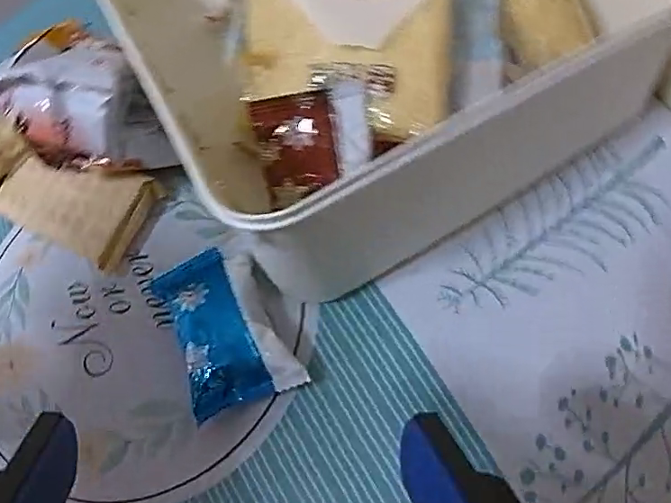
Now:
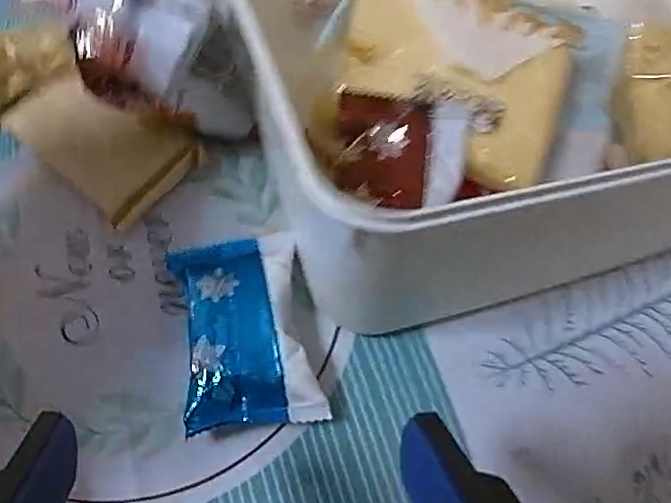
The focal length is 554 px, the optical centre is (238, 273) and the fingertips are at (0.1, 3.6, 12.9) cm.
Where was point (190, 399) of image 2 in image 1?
[193, 394]
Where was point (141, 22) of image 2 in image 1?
[68, 102]
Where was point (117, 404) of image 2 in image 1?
[141, 414]
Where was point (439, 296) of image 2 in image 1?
[382, 250]
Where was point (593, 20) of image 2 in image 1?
out of view
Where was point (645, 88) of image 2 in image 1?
[524, 5]
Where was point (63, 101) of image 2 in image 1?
[33, 176]
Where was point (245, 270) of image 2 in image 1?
[212, 277]
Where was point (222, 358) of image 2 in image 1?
[209, 355]
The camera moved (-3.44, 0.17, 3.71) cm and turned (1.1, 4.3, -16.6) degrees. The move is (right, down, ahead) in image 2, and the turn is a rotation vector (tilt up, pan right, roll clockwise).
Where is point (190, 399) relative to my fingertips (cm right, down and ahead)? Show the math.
In image 1: (193, 394)
Lens distortion: small
With the camera's turn undone = (193, 394) rotated by (-1.1, -4.3, 16.6) degrees = (116, 382)
Shift in x = 116 - 190 = -74 px
Pixels from centre = 116 - 238 = -122 px
Depth = (focal length * move right - pixels from centre * move ahead) / shift = (554 * (-3.44) - (-122) * 3.71) / (-74) = (-1905.76 - (-452.62)) / (-74) = -1453.14 / (-74) = 19.6 cm
Right of the camera = (x - centre x) * depth / focal length = (190 - 238) * 19.6 / 554 = -1.7 cm
Down from the camera = (y - centre y) * depth / focal length = (399 - 273) * 19.6 / 554 = 4.5 cm
From the fingertips = (right, down, depth) - fingertips = (-1.7, 4.5, 19.6) - (0.1, 3.6, 12.9) = (-1.8, 0.9, 6.7) cm
Between the fingers? no
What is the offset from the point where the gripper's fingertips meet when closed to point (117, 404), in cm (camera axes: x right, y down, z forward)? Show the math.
In image 1: (141, 414)
Lens distortion: small
With the camera's turn undone = (141, 414) rotated by (-1.1, -4.3, 16.6) degrees = (59, 387)
Shift in x = 59 - 117 = -58 px
Pixels from centre = 59 - 238 = -179 px
Depth = (focal length * move right - pixels from centre * move ahead) / shift = (554 * (-3.44) - (-179) * 3.71) / (-58) = (-1905.76 - (-664.09)) / (-58) = -1241.67 / (-58) = 21.4 cm
Right of the camera ~ -4.9 cm
Down from the camera ~ 5.3 cm
From the fingertips = (right, down, depth) - fingertips = (-4.9, 5.3, 21.4) - (0.1, 3.6, 12.9) = (-5.0, 1.7, 8.5) cm
Between the fingers? no
